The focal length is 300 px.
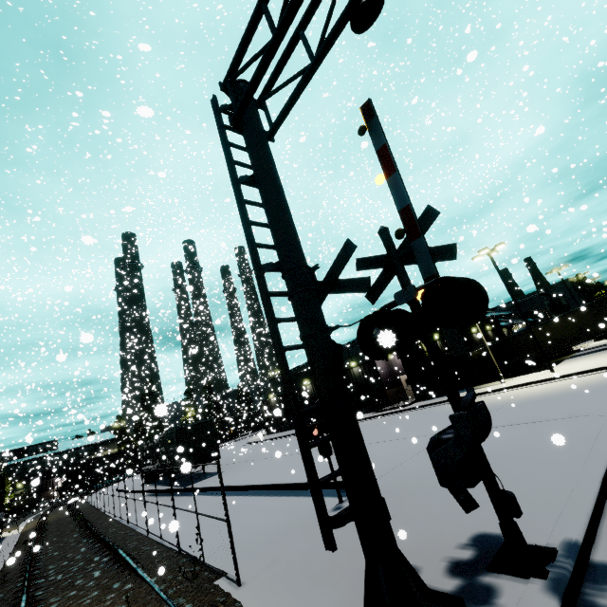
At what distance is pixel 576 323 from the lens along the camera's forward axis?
86.3ft

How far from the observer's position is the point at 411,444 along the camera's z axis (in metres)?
12.4

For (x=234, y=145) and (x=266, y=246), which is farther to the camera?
(x=234, y=145)

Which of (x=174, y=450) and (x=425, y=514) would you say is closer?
(x=425, y=514)

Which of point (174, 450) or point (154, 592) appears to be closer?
point (154, 592)

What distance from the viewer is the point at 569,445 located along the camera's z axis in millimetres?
7309

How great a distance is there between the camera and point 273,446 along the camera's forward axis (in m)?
31.4

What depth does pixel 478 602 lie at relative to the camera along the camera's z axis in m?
3.49

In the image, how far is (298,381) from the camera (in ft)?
14.4

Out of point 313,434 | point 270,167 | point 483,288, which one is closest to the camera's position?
point 483,288

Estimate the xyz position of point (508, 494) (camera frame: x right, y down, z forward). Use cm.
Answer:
(277, 258, 410)

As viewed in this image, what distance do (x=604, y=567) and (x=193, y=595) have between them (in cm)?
625

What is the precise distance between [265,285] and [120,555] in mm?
9493

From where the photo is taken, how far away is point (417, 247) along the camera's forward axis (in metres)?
4.94

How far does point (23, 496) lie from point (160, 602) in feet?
238

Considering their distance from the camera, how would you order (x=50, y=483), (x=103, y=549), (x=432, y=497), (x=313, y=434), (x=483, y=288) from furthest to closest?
1. (x=50, y=483)
2. (x=103, y=549)
3. (x=313, y=434)
4. (x=432, y=497)
5. (x=483, y=288)

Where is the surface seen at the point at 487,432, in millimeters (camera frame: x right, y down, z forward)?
(2742, 1925, 4512)

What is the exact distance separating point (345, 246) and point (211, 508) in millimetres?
13714

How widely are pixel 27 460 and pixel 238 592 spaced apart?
243 ft

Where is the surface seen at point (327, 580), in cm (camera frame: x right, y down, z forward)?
(38, 436, 477)

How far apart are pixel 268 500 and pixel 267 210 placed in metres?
11.9

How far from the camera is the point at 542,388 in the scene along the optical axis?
58.5 ft

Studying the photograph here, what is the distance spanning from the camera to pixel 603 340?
34.8 m
